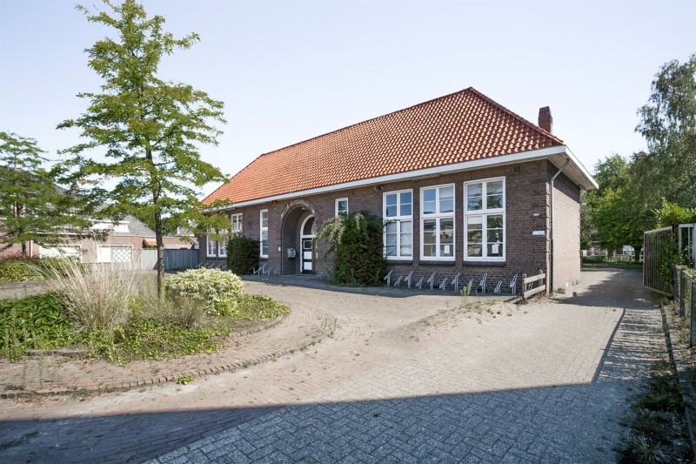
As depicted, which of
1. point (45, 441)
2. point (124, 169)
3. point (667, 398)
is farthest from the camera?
point (124, 169)

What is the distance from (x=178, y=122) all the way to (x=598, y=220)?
150 feet

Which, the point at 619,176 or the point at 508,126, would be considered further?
the point at 619,176

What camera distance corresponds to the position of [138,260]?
7.77 meters

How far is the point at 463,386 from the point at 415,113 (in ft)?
52.4

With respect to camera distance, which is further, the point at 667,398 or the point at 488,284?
the point at 488,284

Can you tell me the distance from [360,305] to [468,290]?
12.1 feet

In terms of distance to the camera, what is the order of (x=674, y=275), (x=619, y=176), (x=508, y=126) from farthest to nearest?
(x=619, y=176)
(x=508, y=126)
(x=674, y=275)

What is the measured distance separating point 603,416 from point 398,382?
2231 mm

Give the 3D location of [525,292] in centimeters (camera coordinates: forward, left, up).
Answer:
(1130, -528, -178)

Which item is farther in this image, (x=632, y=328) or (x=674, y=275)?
(x=674, y=275)

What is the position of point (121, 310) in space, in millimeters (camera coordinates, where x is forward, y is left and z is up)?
(6543, 3895, -1346)

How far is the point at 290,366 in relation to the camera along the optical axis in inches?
221

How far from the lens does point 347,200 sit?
17234mm

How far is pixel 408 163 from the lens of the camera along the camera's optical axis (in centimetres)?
1506

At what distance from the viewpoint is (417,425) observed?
377 centimetres

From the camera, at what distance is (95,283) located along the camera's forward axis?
21.6 ft

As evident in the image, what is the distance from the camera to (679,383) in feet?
14.7

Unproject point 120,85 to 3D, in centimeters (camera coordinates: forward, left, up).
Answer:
(855, 511, 328)

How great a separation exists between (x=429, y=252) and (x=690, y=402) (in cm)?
1069

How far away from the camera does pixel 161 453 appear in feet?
10.8

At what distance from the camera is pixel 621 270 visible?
28.0 m

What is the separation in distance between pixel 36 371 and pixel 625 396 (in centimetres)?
759
